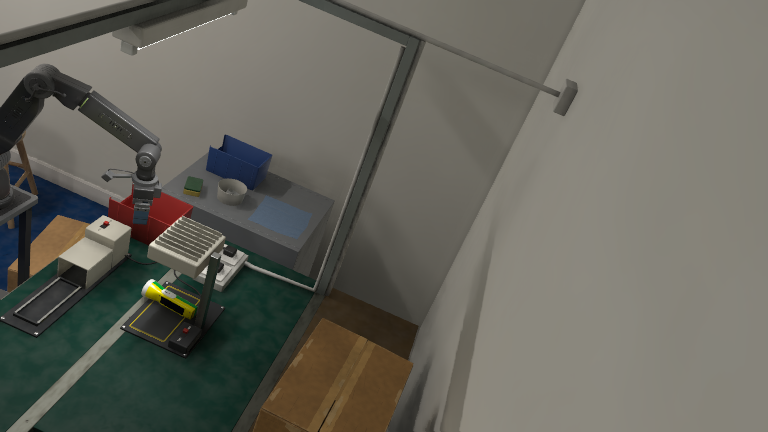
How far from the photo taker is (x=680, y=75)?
0.884 metres

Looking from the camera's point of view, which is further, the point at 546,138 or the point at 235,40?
the point at 235,40

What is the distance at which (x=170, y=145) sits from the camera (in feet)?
10.187

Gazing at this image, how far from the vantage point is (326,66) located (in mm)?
2711

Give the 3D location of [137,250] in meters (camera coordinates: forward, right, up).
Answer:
(2.094, -0.839, -0.117)

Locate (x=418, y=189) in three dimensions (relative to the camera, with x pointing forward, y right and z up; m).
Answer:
(2.879, 0.161, 0.124)

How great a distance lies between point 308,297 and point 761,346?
1.831 metres

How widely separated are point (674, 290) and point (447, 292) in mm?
2086

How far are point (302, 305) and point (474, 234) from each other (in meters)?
0.859

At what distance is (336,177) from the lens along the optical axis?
2.957 m

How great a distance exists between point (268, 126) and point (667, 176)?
2362mm

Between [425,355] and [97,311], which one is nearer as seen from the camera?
[97,311]

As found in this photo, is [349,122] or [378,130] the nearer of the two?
[378,130]

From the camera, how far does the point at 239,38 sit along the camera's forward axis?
2.749 m

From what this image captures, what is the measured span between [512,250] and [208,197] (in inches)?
56.32

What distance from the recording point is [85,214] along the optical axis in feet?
10.736

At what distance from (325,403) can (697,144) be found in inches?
40.63

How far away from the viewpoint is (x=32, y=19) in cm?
296.3

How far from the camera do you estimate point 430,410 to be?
177.6cm

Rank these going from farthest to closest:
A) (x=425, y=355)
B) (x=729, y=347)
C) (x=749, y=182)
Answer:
1. (x=425, y=355)
2. (x=749, y=182)
3. (x=729, y=347)

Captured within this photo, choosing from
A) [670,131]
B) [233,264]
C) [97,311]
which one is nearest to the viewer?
[670,131]

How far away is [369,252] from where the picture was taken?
3.111 m

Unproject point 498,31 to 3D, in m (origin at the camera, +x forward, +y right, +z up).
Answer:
(2.466, 0.459, 0.739)
